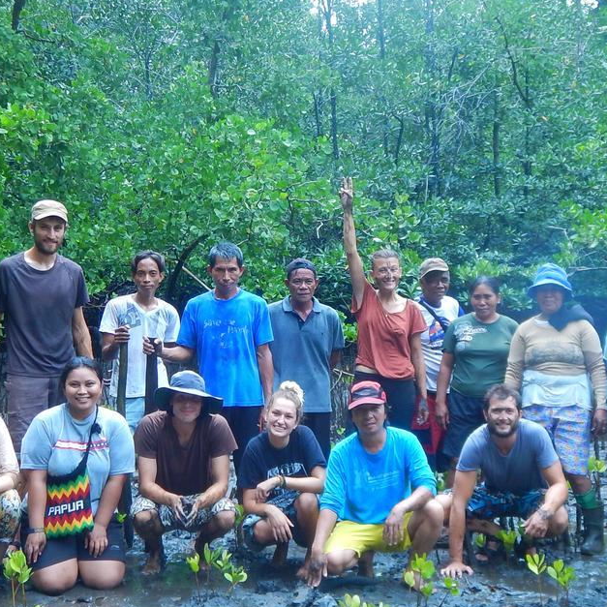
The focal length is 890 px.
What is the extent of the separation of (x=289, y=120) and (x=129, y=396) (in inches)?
455

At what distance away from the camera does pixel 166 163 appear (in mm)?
10802

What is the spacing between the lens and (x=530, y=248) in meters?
14.7

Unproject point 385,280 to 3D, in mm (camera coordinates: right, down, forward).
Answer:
(602, -170, 6499)

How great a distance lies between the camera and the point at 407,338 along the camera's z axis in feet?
21.6

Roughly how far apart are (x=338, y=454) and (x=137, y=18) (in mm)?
13841

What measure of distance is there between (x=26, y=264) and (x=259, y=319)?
5.26ft

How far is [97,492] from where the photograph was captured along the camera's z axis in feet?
18.5

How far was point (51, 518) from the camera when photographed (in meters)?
5.45

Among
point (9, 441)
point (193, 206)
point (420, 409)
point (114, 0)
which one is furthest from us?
point (114, 0)

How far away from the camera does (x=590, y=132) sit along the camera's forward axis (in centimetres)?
1560

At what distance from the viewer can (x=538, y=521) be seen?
536 centimetres

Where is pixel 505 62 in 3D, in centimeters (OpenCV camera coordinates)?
(365, -435, 1591)

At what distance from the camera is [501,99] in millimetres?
16185

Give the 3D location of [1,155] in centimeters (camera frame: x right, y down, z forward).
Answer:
(-312, -153, 932)

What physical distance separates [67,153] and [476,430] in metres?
7.30

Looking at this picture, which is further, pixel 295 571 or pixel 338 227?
pixel 338 227

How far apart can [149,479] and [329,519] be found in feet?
4.05

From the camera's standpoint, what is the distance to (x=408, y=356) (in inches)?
261

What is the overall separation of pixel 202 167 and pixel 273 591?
609 centimetres

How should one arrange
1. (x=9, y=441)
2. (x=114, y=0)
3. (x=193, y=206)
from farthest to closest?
(x=114, y=0), (x=193, y=206), (x=9, y=441)

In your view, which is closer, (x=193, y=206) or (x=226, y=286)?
(x=226, y=286)

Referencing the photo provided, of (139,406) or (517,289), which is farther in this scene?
(517,289)
